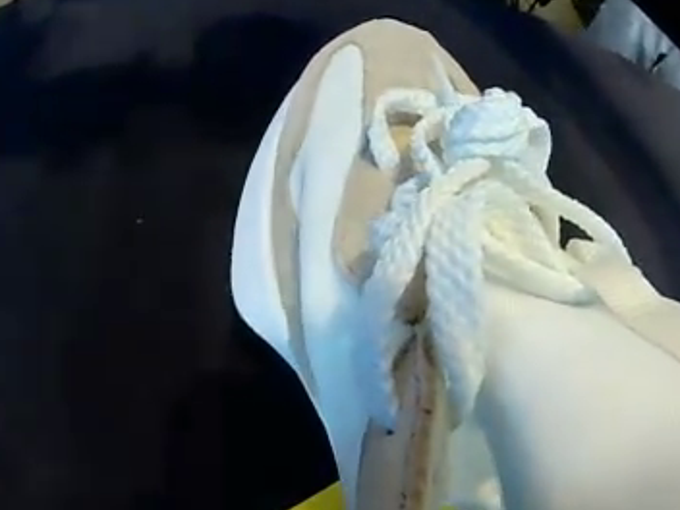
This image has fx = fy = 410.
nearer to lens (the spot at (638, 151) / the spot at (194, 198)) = spot at (194, 198)
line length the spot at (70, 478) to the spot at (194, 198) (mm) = 178
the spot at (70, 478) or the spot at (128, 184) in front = spot at (70, 478)
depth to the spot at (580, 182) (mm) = 296
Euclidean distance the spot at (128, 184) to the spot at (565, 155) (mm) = 334
